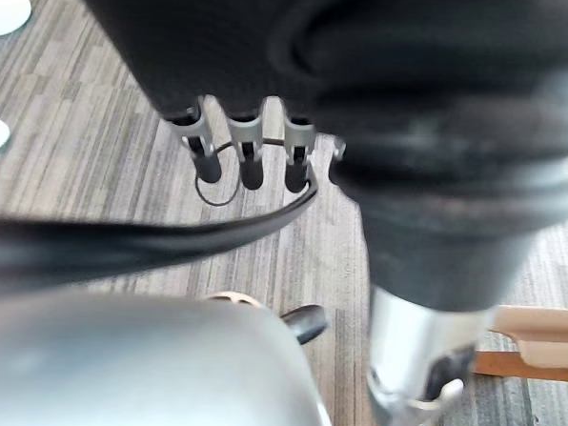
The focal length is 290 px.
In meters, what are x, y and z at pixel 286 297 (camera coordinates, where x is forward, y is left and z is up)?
(0.573, -0.004, -0.171)

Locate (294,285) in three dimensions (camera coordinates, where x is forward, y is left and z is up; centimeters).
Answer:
(58.3, -2.2, -14.9)

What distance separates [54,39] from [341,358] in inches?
38.24

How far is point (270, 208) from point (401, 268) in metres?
0.567

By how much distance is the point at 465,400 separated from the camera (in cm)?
53.5

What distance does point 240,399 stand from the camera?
0.143 meters

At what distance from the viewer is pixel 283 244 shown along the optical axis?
61.2cm

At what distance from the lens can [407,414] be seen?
0.109 meters

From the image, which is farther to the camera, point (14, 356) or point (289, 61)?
point (14, 356)

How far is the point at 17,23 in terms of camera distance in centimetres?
70.9

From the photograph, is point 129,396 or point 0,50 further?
point 0,50

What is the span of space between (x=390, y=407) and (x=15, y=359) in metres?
0.147

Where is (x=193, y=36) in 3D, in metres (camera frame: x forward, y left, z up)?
(0.057, 0.018, 0.034)

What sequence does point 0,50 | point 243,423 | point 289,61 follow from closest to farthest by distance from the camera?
point 289,61 → point 243,423 → point 0,50

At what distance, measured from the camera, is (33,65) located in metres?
0.678

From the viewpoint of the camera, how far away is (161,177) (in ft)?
2.053

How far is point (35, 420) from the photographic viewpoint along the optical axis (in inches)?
3.97

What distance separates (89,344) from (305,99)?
5.52 inches

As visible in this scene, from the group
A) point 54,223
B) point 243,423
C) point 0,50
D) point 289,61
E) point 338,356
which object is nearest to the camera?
point 289,61

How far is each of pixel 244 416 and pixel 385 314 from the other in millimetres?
100

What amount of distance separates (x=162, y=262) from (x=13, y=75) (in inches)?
32.52

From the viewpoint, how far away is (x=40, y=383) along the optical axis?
0.111 metres

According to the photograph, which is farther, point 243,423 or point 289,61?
point 243,423
